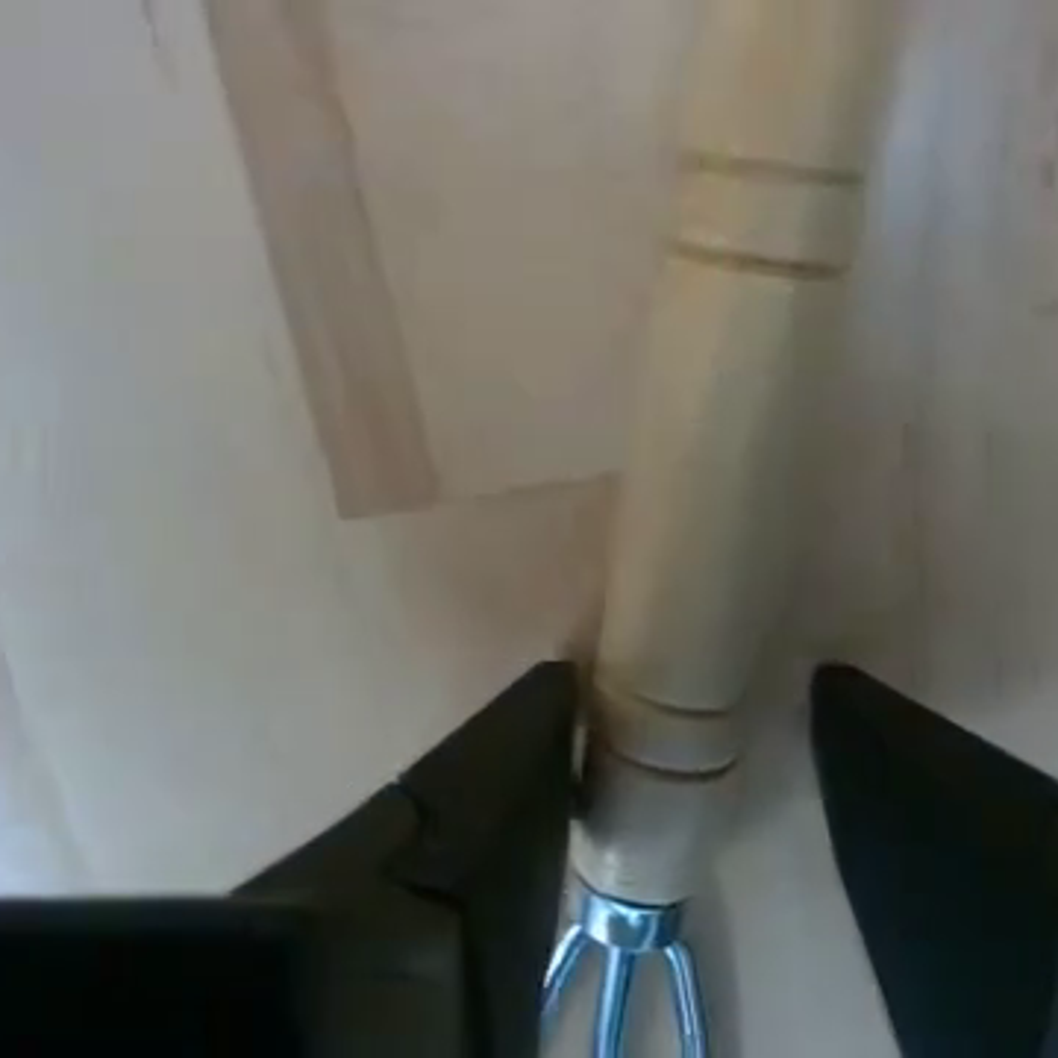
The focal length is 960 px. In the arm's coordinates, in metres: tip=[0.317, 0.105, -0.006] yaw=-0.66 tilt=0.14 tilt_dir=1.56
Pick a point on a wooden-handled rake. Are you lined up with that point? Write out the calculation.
Wooden-handled rake: pixel (718, 442)
Spot straight below the gripper: (701, 703)
Gap right in the picture ≈ 0.001 m
Gap up in the picture ≈ 0.033 m
Picture right, in the arm's axes = (cos(yaw), sin(yaw)) = (cos(-0.66), sin(-0.66)) = (0.790, -0.613)
Picture up, in the arm's axes = (-sin(yaw), cos(yaw)) = (0.613, 0.790)
Move = gap right × picture right + gap up × picture up = 0.001 × (0.790, -0.613) + 0.033 × (0.613, 0.790) = (0.021, 0.025) m
Goal = tip + move = (0.317, 0.105) + (0.021, 0.025) = (0.338, 0.130) m
Length of the move = √(0.021² + 0.025²) = 0.033 m
Lined up (within 0.02 m)? 0.033 ≥ 0.02, so no
